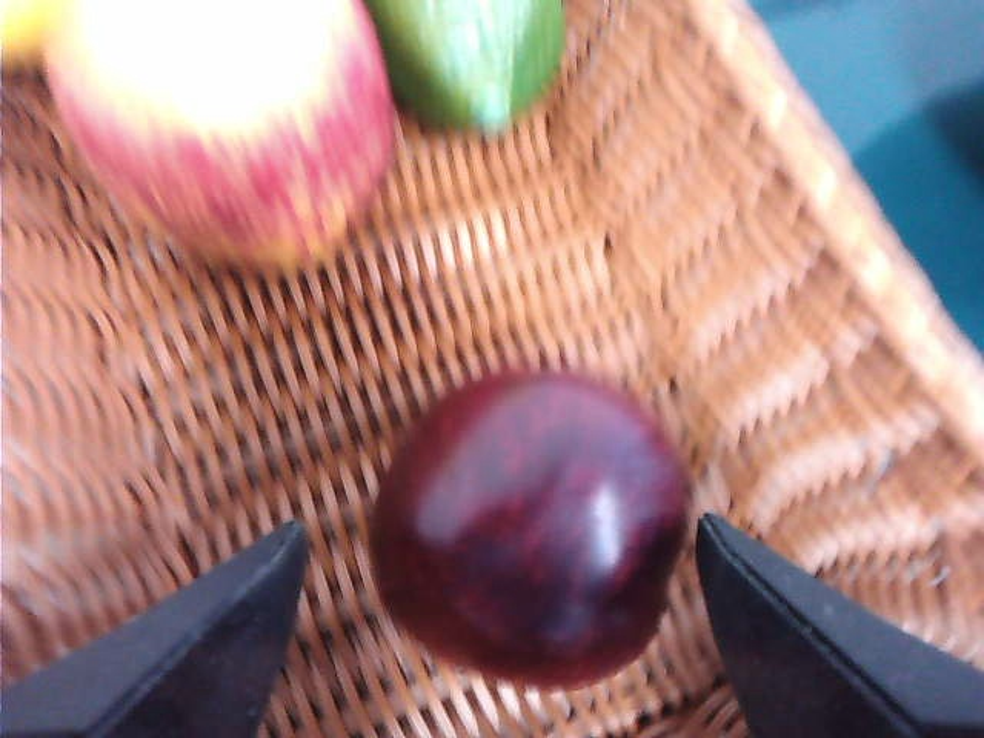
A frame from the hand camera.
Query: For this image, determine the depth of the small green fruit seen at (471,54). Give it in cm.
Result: Approximately 16.7 cm
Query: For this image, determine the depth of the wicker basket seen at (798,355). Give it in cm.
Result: Approximately 15.6 cm
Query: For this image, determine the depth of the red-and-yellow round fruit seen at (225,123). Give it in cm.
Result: Approximately 13.6 cm
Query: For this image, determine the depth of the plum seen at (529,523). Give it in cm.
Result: Approximately 11.6 cm
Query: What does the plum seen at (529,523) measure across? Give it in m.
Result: Approximately 0.056 m
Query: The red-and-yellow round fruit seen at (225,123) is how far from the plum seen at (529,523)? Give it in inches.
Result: Approximately 3.8 in
